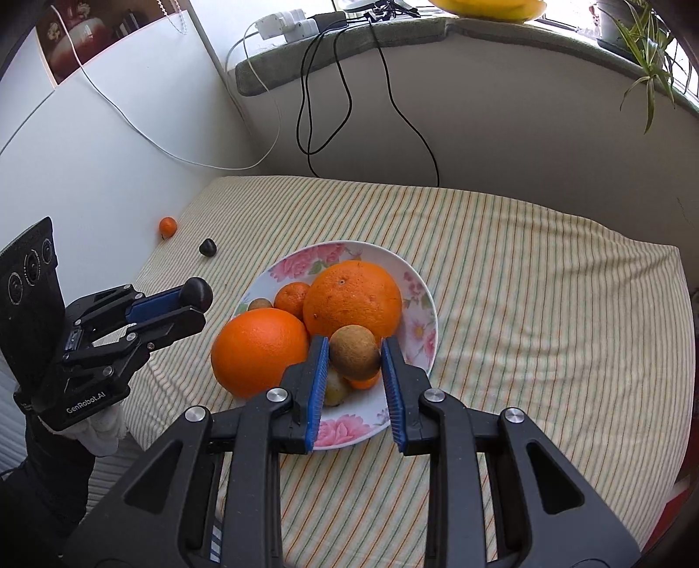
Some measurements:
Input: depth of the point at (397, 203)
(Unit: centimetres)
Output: 30.4 cm.
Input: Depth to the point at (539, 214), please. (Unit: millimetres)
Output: 239 mm.
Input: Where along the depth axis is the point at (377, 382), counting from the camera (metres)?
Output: 0.186 m.
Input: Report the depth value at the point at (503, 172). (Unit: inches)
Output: 14.5 in.
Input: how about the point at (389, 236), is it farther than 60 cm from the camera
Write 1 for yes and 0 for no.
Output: 0
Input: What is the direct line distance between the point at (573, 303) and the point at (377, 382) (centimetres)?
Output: 19.0 cm.
